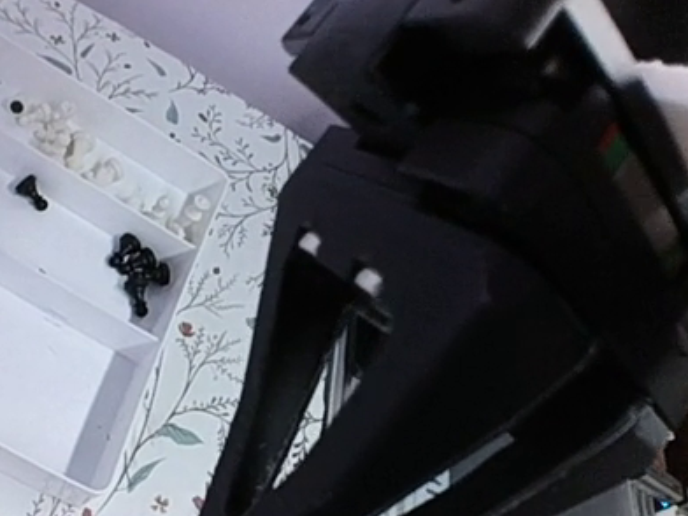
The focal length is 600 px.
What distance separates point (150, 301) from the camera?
0.370m

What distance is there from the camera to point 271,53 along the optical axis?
23.50 inches

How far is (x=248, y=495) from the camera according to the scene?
0.102 m

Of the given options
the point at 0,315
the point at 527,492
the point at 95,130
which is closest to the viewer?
the point at 527,492

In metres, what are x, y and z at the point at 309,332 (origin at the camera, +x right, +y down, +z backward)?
(-0.006, 0.014, -0.111)

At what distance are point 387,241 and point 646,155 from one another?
37 millimetres

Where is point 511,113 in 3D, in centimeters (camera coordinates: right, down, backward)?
(2.0, -1.7, -6.8)

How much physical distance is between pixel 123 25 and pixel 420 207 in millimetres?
578

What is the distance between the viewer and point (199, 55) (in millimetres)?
590

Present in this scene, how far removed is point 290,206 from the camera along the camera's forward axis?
4.36 inches

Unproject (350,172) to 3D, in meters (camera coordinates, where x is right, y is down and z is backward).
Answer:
(0.001, -0.014, -0.098)

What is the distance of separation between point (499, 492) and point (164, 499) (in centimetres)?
26.4

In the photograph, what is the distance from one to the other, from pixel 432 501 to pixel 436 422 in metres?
0.038

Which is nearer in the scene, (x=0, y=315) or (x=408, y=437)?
(x=408, y=437)

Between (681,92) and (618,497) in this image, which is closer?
(681,92)

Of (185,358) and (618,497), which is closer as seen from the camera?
(185,358)

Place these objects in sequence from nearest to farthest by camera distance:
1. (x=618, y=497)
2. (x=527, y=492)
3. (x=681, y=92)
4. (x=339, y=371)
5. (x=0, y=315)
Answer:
(x=681, y=92)
(x=527, y=492)
(x=0, y=315)
(x=339, y=371)
(x=618, y=497)

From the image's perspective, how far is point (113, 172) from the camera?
397mm

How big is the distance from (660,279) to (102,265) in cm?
35.0

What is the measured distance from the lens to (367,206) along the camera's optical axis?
9.0 cm

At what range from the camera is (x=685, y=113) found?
67 mm

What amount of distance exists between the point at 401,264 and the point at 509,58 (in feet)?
0.099

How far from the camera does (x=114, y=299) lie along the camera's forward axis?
1.168 feet
